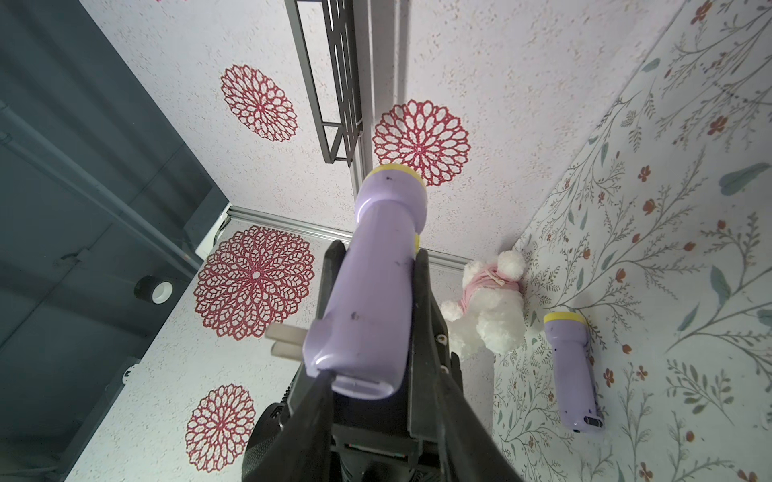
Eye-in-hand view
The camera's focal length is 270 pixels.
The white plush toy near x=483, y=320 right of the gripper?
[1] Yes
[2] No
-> [1]
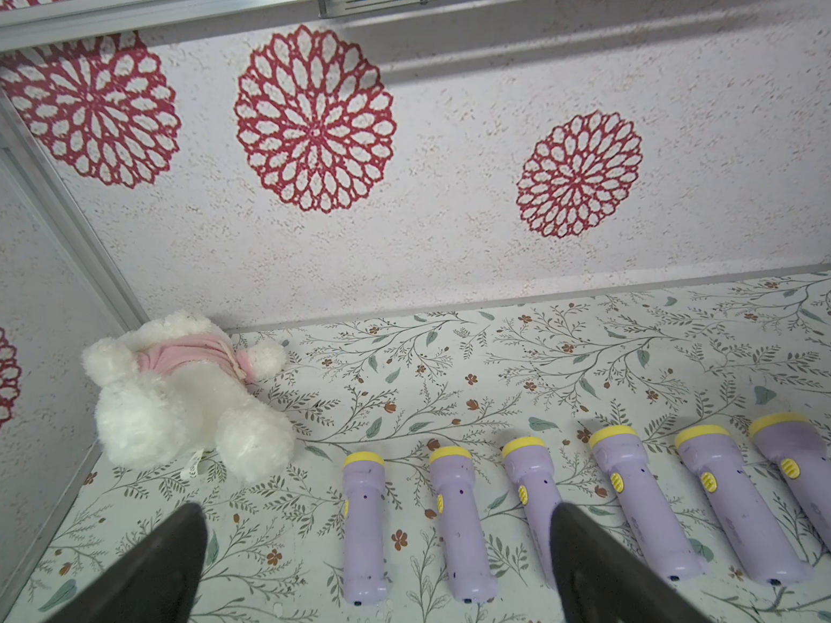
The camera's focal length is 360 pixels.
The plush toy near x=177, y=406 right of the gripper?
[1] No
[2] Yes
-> [1]
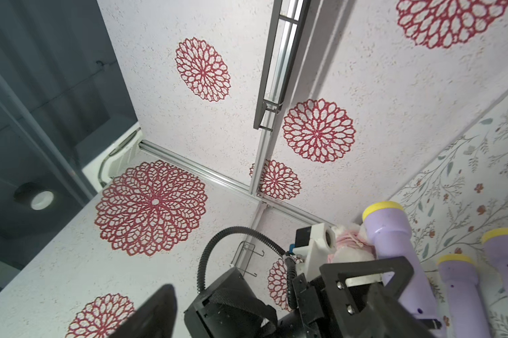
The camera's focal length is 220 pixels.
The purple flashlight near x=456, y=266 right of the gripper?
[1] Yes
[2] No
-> [1]
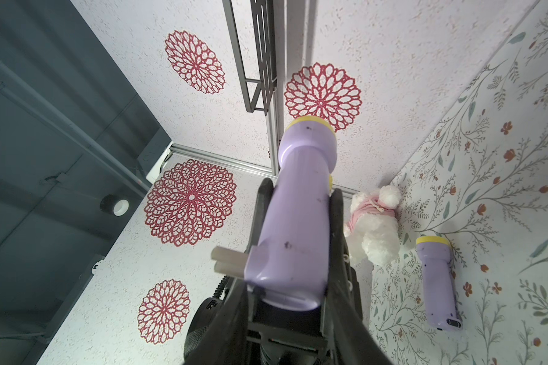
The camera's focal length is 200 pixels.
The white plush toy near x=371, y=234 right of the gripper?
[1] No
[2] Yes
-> [2]
